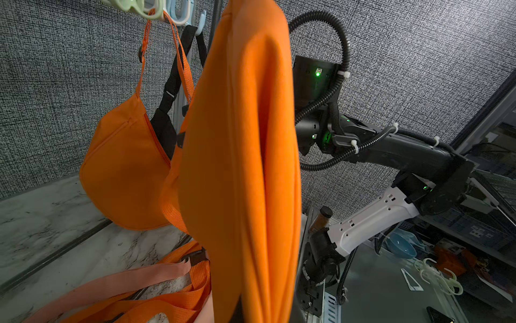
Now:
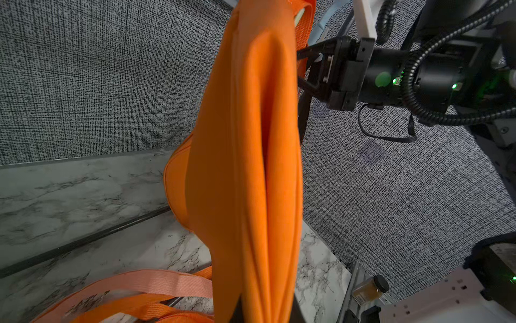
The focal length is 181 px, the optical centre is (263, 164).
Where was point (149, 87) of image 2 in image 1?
[42, 104]
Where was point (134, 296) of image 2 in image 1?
[91, 305]
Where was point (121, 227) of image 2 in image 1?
[58, 254]
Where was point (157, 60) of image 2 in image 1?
[38, 72]
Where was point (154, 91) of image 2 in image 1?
[51, 108]
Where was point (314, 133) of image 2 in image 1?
hidden
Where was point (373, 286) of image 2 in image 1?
[322, 216]
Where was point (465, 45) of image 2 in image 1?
moved
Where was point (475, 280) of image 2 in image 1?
moved
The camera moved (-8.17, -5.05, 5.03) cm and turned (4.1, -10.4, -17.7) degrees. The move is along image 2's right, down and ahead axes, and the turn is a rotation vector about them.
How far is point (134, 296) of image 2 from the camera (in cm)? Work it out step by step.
In image 1: (91, 305)
Lens distortion: small, but non-square pixels can throw off triangulation
Depth by eye ~ 31.1 cm
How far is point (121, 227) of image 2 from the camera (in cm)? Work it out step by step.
In image 1: (58, 254)
Lens distortion: small, but non-square pixels can throw off triangulation
Depth by eye ~ 37.9 cm
